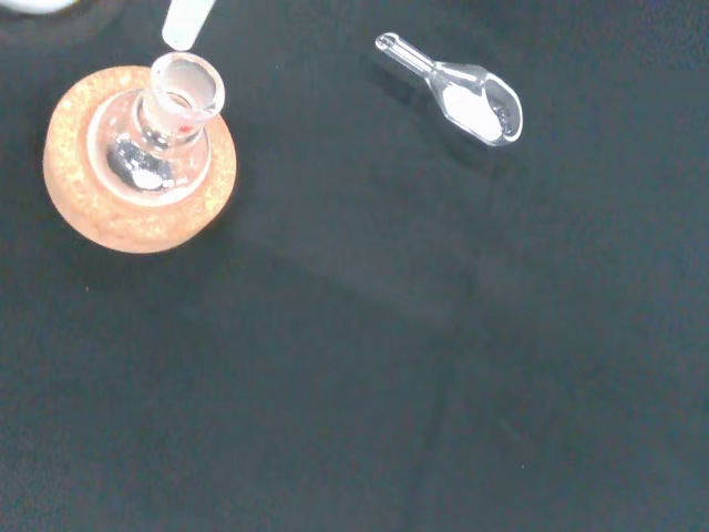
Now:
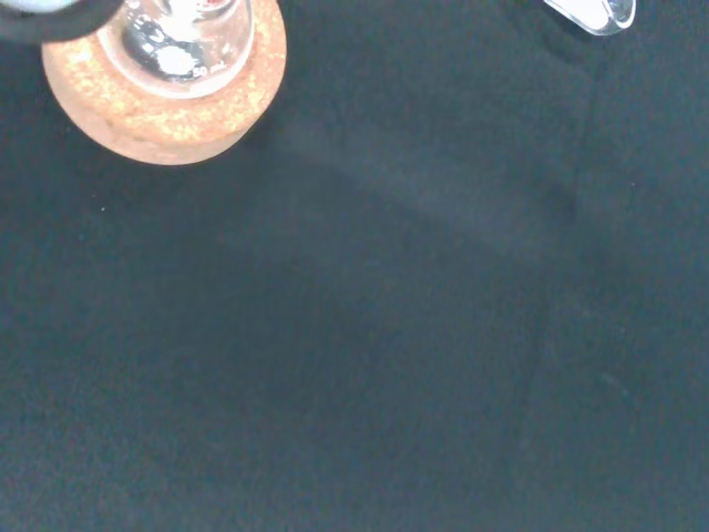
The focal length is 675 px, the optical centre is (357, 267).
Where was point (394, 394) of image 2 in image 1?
[324, 439]
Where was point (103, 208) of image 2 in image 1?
[87, 288]
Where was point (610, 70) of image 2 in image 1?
[504, 173]
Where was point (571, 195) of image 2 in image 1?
[472, 274]
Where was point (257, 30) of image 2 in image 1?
[213, 153]
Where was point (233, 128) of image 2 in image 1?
[193, 227]
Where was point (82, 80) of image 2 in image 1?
[77, 194]
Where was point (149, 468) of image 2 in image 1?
[118, 500]
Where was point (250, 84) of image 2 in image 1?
[207, 194]
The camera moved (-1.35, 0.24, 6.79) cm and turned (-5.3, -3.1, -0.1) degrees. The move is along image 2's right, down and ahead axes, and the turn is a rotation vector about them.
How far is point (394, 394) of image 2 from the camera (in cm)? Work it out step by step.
Match in image 1: (324, 439)
Lens distortion: small
Corrected for the turn = (324, 439) rotated by (5.3, 3.1, 0.1) degrees = (361, 374)
Parallax in x = 361 − 394 = -33 px
Pixels from centre = 361 − 357 = 4 px
Depth = (focal length × move right − pixels from centre × move ahead) ÷ parallax = (675 × (-1.35) − 4 × 6.79) ÷ (-33) = (-911.25 − 27.16) ÷ (-33) = -938.41 ÷ (-33) = 28.4 cm
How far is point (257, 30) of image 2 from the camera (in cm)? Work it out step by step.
Match in image 1: (213, 153)
Lens distortion: small
Corrected for the turn = (213, 153) rotated by (5.3, 3.1, 0.1) degrees = (249, 89)
Parallax in y = 89 − 30 = 59 px
Pixels from centre = 89 − 267 = -178 px
Depth = (focal length × move down − pixels from centre × move ahead) ÷ parallax = (675 × 0.24 − (-178) × 6.79) ÷ 59 = (162 − (-1208.62)) ÷ 59 = 1370.62 ÷ 59 = 23.2 cm
